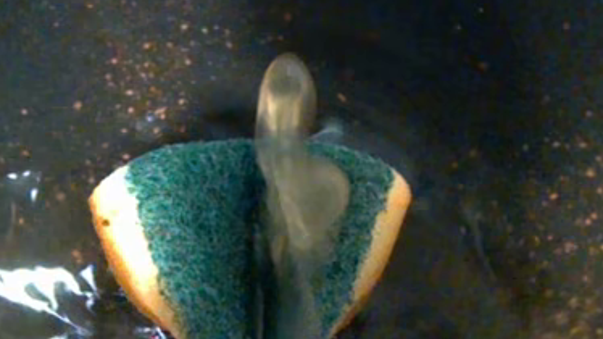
sensor-to-pixel (478, 262) distance:
11 cm
camera-to-pixel (178, 71) distance:
11 cm
pixel (465, 328) range from camera:
11 cm
pixel (170, 292) camera depth:
8 cm
